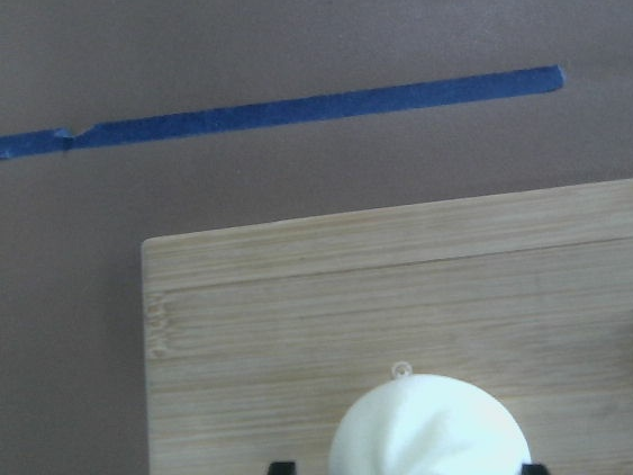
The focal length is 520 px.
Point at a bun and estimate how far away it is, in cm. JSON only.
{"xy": [430, 426], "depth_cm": 14.0}
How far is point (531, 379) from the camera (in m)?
0.167
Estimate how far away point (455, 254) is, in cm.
17.6
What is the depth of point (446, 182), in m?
0.196
